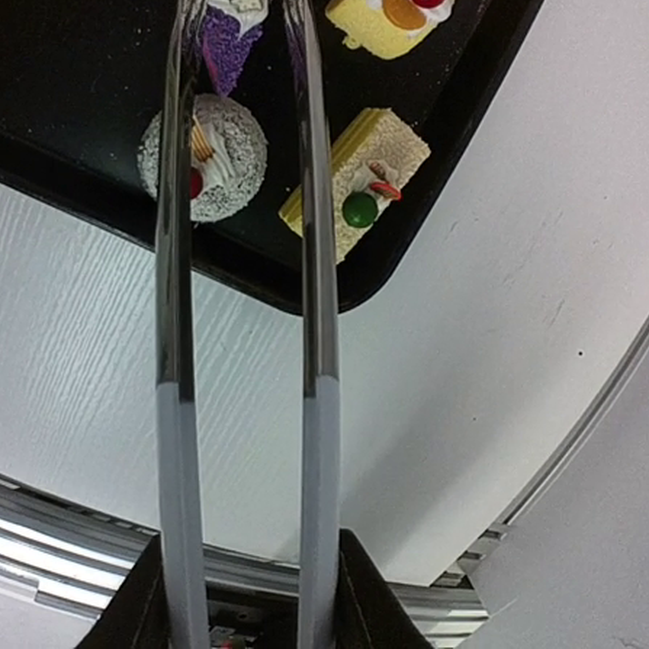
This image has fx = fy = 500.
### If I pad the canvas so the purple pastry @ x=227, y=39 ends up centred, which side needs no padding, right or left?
right

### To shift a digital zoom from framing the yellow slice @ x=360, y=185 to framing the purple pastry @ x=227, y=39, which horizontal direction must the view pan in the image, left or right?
left

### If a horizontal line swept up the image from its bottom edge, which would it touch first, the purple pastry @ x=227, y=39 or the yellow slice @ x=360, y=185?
the yellow slice

